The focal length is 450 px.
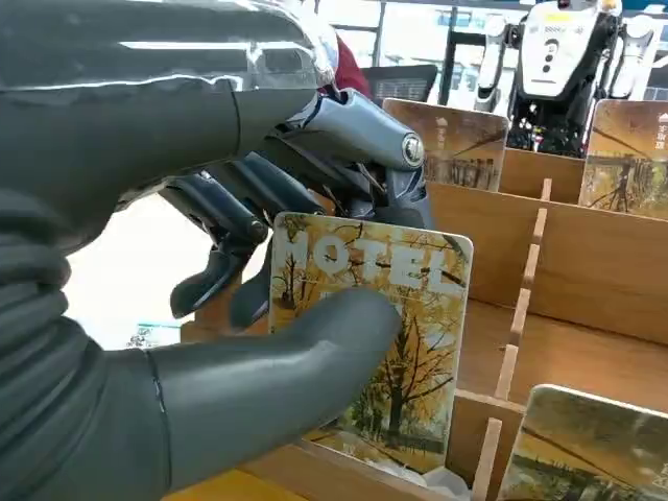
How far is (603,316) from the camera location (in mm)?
189

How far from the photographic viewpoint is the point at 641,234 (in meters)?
0.172

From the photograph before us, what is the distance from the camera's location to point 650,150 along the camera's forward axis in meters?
0.177

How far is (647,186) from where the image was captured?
0.587 feet

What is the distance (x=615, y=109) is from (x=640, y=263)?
0.225 ft

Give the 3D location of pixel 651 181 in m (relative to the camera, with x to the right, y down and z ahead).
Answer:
(0.137, -0.030, 0.178)

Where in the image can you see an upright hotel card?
[423,350]

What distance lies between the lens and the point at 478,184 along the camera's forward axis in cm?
19.9

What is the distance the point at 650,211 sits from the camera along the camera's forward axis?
7.08 inches

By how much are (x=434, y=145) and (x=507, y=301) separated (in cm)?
8.1

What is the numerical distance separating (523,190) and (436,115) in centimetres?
6.2

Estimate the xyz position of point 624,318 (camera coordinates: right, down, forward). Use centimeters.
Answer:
(13.0, 3.1, 18.5)

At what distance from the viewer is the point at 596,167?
188 mm

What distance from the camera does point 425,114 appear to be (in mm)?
197

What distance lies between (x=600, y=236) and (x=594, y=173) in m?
0.030
